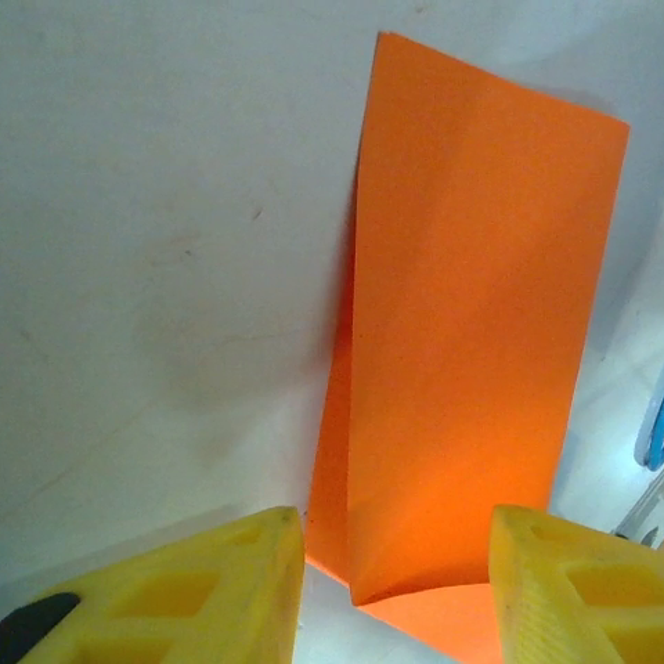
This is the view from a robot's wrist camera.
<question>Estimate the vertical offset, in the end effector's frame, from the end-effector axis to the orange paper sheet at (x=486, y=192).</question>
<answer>Move 4.9 cm up.</answer>
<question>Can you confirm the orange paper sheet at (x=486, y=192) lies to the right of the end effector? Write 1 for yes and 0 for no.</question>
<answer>1</answer>
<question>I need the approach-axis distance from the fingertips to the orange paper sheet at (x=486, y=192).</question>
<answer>Roughly 4.7 cm ahead of the tips.</answer>
